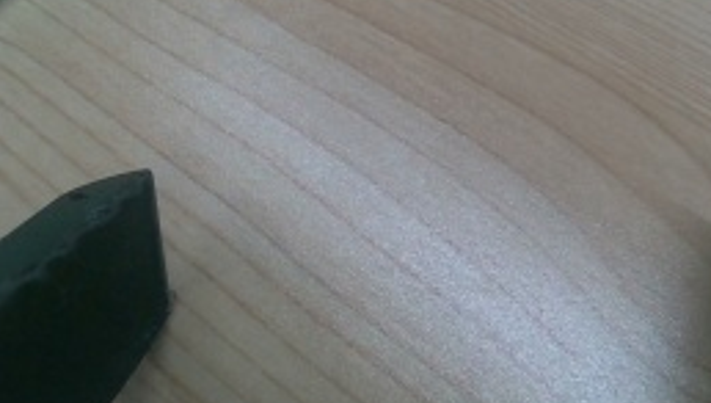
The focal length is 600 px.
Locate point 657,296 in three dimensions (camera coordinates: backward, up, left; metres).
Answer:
(-0.095, -0.015, -0.049)

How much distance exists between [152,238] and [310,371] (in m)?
0.03

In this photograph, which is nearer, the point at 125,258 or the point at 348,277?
the point at 125,258

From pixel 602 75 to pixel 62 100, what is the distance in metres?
0.10

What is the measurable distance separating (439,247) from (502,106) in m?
0.03

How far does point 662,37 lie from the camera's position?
113mm

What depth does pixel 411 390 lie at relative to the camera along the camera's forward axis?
9.3 cm

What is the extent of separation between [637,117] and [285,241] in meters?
0.07

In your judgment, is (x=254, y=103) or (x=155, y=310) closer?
(x=155, y=310)

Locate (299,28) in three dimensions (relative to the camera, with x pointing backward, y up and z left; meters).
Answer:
(-0.120, 0.035, 0.011)

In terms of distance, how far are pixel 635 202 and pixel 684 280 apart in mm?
15

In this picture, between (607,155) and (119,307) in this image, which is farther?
(607,155)

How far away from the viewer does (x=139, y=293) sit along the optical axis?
80 millimetres

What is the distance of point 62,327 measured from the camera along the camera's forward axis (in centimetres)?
6.7

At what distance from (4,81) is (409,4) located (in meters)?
0.08

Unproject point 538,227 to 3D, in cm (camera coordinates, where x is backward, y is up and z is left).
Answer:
(-10.1, -0.4, -3.1)

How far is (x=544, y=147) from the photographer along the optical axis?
10.6 centimetres

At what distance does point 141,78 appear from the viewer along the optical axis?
0.387ft

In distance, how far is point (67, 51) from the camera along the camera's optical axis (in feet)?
0.40

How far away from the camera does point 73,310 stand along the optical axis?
6.8 cm

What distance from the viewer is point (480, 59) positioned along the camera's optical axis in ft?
0.37
